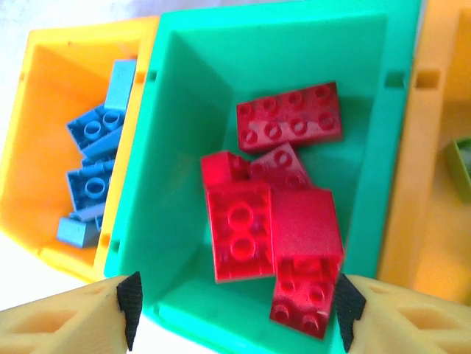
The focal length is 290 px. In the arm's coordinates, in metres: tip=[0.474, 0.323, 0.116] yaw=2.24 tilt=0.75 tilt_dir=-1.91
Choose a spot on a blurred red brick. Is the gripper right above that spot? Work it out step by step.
Blurred red brick: at (303, 295)
Where the gripper would land: (290, 266)
Error right in the image: about 0.003 m
Error up in the image: about -0.017 m
Image right, in the arm's axes = (cos(yaw), sin(yaw)) = (cos(2.24), sin(2.24)) = (-0.620, 0.784)
Image up, in the arm's axes = (-sin(yaw), cos(yaw)) = (-0.784, -0.620)
Move = error right * image right + error up * image up = 0.003 * (-0.620, 0.784) + (-0.017) * (-0.784, -0.620) = (0.011, 0.013) m
Goal = tip + move = (0.474, 0.323) + (0.011, 0.013) = (0.485, 0.336) m
Distance to move = sqrt(0.011^2 + 0.013^2) = 0.017 m
Lined up (within 0.02 m)? 0.017 < 0.02, so yes
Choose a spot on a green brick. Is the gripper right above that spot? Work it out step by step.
Green brick: at (460, 166)
Where the gripper would land: (290, 266)
Error right in the image: about 0.081 m
Error up in the image: about 0.049 m
Image right, in the arm's axes = (cos(yaw), sin(yaw)) = (cos(2.24), sin(2.24)) = (-0.620, 0.784)
Image up, in the arm's axes = (-sin(yaw), cos(yaw)) = (-0.784, -0.620)
Move = error right * image right + error up * image up = 0.081 * (-0.620, 0.784) + 0.049 * (-0.784, -0.620) = (-0.089, 0.033) m
Goal = tip + move = (0.474, 0.323) + (-0.089, 0.033) = (0.385, 0.356) m
Distance to move = sqrt((-0.089)^2 + 0.033^2) = 0.095 m
Lined up (within 0.02 m)? 0.095 >= 0.02, so no
